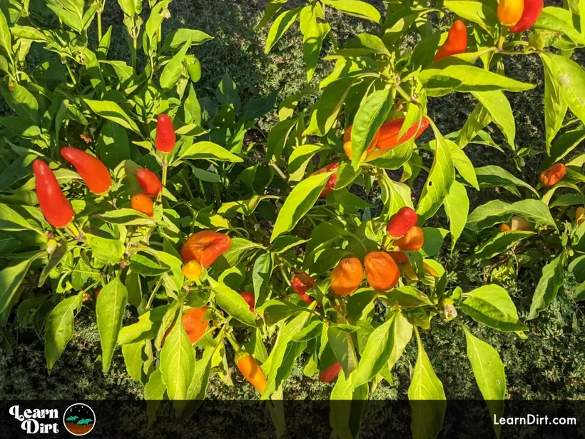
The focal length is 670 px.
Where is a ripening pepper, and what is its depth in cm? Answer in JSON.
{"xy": [51, 196], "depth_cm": 46.9}
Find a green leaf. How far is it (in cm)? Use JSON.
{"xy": [436, 179], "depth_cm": 50.4}
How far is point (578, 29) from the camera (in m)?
0.47
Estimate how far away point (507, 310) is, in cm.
52.5
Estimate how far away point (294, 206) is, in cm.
55.9
